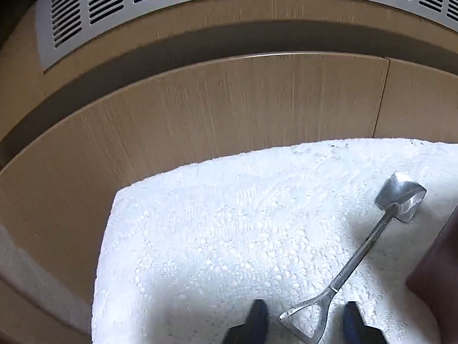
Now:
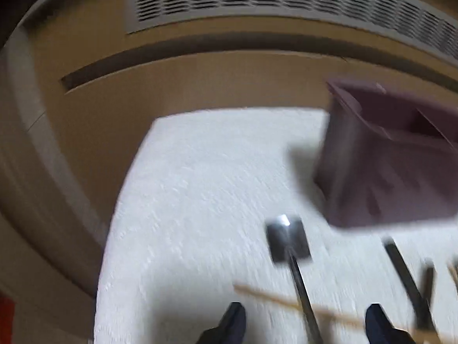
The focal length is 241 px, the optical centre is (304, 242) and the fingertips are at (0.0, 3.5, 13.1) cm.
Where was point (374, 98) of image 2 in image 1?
out of view
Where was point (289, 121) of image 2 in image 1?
[329, 169]
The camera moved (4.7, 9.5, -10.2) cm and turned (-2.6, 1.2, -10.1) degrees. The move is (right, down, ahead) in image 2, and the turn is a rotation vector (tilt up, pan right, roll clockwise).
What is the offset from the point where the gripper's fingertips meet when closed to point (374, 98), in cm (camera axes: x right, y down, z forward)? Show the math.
Same point in image 1: out of view, so can't triangulate
Depth by eye ~ 17.4 cm
Right of the camera ~ 6.1 cm
Down from the camera ~ -12.4 cm
Offset = (right, down, depth) - fingertips = (6.1, -12.4, 17.4) - (0.0, 3.5, 13.1) = (6.1, -15.9, 4.3) cm
Between the fingers? no
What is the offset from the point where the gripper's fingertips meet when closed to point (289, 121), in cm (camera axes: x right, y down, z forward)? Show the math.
Same point in image 1: (329, 169)
Lens distortion: noticeable, but triangulation still works here
Without the rotation = (329, 169) rotated by (2.6, -1.2, 10.1) degrees = (338, 162)
Disparity in x = 338 - 289 = 49 px
Pixels from centre = 338 - 304 = 34 px
Depth = (focal length * move right - pixels from centre * move ahead) / disparity = (241 * 4.7 - 34 * (-10.2)) / 49 = (1132.7 - (-346.8)) / 49 = 1479.5 / 49 = 30.2 cm
Right of the camera ~ -2.0 cm
Down from the camera ~ -16.6 cm
Offset = (right, down, depth) - fingertips = (-2.0, -16.6, 30.2) - (0.0, 3.5, 13.1) = (-2.0, -20.1, 17.1) cm
Between the fingers? no
